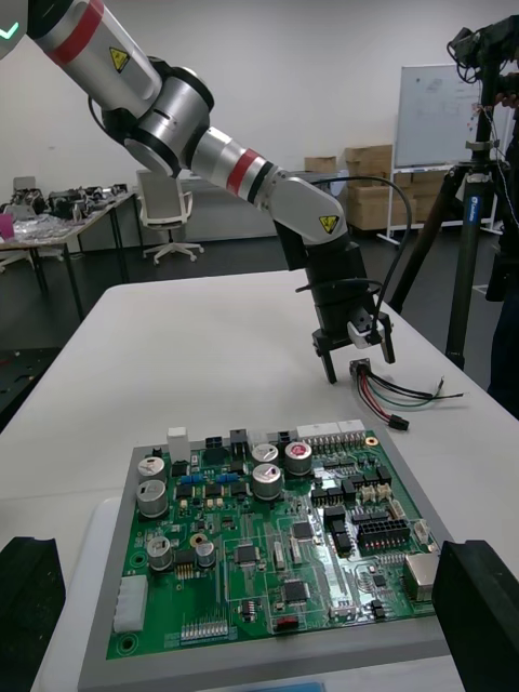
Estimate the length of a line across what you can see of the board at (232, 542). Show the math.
True size ≈ 16.8 cm
Edges: (125, 556), (420, 518)
Size in the image = √((420 − 125)² + (556 − 518)²) = 297 px
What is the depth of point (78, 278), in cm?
429.5
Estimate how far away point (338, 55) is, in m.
4.67
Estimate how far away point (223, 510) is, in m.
0.26
